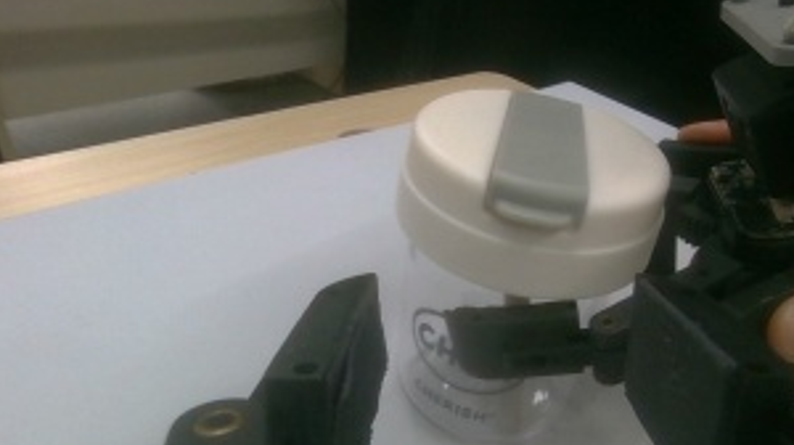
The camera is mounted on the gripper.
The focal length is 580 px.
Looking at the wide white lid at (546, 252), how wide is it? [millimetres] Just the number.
73

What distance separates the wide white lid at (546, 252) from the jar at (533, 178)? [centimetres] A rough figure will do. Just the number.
2

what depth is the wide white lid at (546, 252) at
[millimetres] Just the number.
152

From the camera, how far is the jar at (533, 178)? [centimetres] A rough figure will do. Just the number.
15

